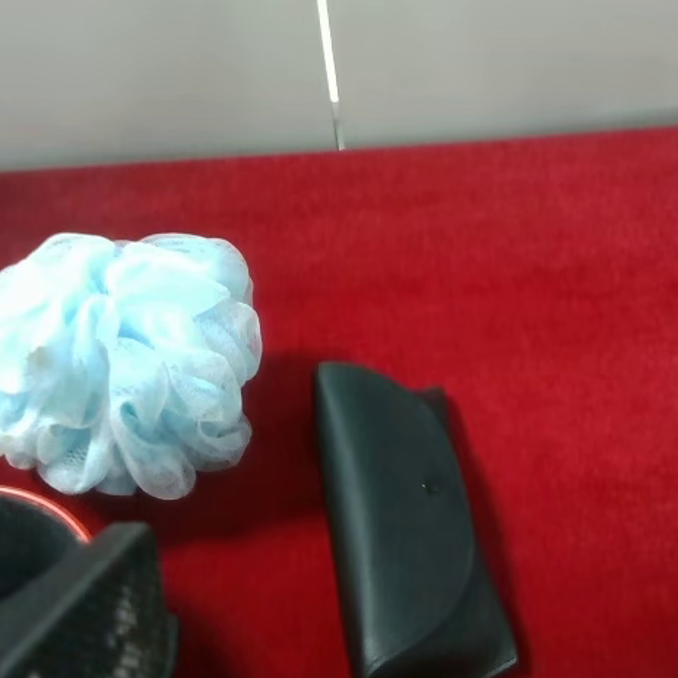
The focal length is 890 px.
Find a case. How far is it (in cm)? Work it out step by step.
Location: (408, 526)
Endpoints: (332, 539), (470, 516)
Span in the image = sqrt((470 - 332)^2 + (539 - 516)^2) = 140 px
Real span ≈ 6.3 cm
Distance = focal length * real span / span in the image = 890 * 6.3 / 140 = 40.0 cm
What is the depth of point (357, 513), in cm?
39.8
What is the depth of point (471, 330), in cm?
52.8
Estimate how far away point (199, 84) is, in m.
0.627
